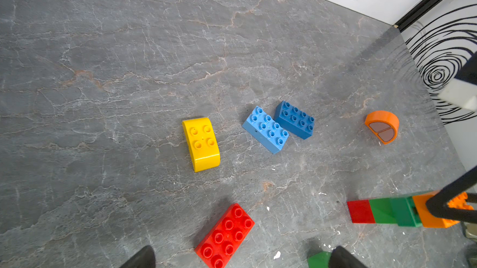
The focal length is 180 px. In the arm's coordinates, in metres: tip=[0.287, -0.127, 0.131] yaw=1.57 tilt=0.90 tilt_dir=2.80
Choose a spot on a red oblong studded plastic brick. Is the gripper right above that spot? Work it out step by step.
Red oblong studded plastic brick: at (224, 238)
Spot straight below the gripper: (202, 237)
Error right in the picture ≈ 0.022 m
Error up in the picture ≈ -0.001 m
Picture right, in the arm's axes = (cos(yaw), sin(yaw)) = (cos(1.57), sin(1.57)) = (0.001, 1.000)
Picture up, in the arm's axes = (-sin(yaw), cos(yaw)) = (-1.000, 0.001)
Move = error right · picture right + error up · picture up = 0.022 · (0.001, 1.000) + (-0.001) · (-1.000, 0.001) = (0.001, 0.022) m
Goal = tip + move = (0.287, -0.127) + (0.001, 0.022) = (0.288, -0.105) m
Distance to move = √(0.001² + 0.022²) = 0.022 m
Lined up (within 0.02 m)? 0.022 ≥ 0.02, so no
